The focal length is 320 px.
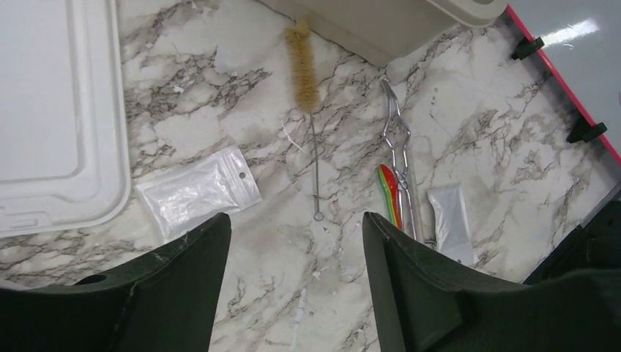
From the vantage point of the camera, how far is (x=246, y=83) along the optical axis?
1.038 feet

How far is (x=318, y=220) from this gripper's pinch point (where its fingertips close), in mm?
178

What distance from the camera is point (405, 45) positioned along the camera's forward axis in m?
0.302

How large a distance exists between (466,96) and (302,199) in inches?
10.25

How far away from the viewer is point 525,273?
41.3cm

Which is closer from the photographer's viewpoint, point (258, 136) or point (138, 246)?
point (138, 246)

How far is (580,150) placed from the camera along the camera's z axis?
473 millimetres

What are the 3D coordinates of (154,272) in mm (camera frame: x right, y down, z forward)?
(-40, 23, 78)

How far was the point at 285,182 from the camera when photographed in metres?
0.320

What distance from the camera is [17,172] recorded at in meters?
0.238

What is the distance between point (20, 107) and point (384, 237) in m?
0.293

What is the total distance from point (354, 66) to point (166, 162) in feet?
0.737

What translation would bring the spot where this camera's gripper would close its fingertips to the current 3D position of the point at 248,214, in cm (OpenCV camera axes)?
(-5.5, 1.5, 15.6)

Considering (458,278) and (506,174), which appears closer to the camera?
(458,278)

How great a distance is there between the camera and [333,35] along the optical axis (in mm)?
333

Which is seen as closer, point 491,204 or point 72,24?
point 72,24

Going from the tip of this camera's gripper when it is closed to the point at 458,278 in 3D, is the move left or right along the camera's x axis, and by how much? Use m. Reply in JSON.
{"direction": "right", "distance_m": 0.040}

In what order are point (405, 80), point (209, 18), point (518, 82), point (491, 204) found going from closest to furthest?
1. point (209, 18)
2. point (405, 80)
3. point (491, 204)
4. point (518, 82)

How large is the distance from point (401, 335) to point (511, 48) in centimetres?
49.8

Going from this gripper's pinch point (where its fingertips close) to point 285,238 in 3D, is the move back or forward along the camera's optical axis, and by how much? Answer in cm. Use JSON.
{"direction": "forward", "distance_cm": 16.5}

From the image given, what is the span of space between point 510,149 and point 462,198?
11.1 cm

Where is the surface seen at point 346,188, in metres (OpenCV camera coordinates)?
(0.036, 0.010, 0.341)

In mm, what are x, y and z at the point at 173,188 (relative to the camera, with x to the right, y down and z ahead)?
(-125, 8, 284)

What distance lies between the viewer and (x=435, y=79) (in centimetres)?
39.5

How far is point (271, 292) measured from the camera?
0.305 metres

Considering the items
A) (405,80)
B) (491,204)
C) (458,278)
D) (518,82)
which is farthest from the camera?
(518,82)

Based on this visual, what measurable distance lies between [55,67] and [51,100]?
27 mm
